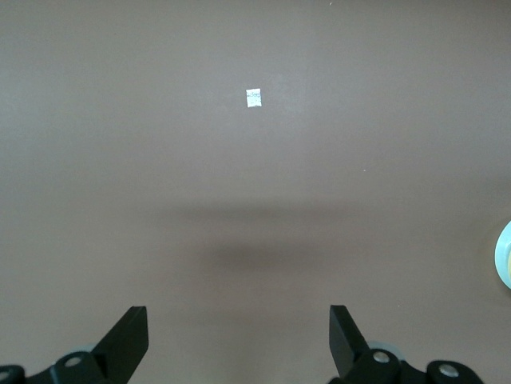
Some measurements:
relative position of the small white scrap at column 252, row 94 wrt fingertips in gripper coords 0.1 cm right; 20.2 cm up; 38.1 cm forward.
